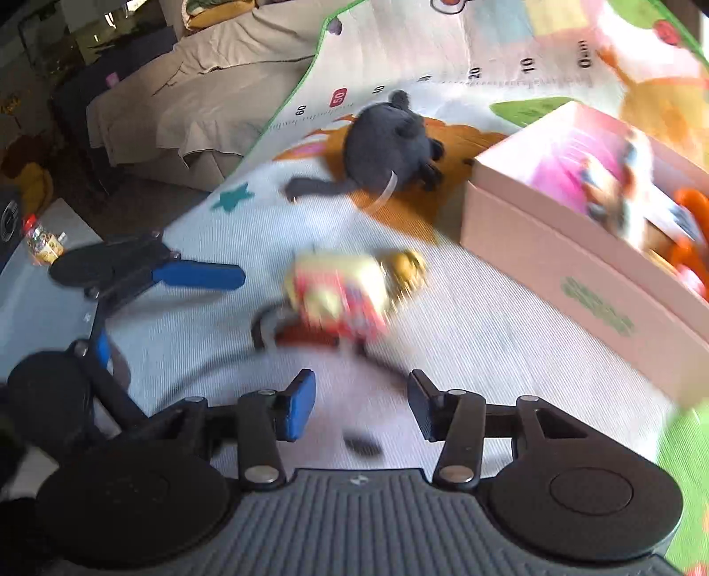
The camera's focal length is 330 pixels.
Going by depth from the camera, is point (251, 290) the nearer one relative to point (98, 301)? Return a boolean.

False

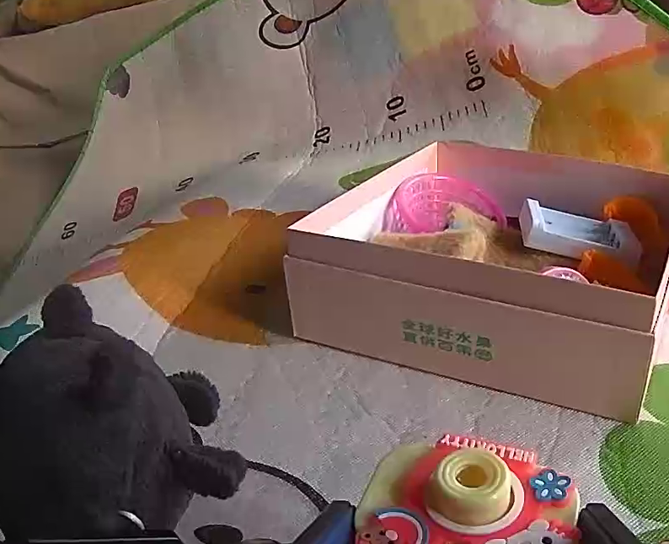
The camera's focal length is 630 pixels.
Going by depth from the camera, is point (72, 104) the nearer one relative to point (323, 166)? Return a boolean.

False

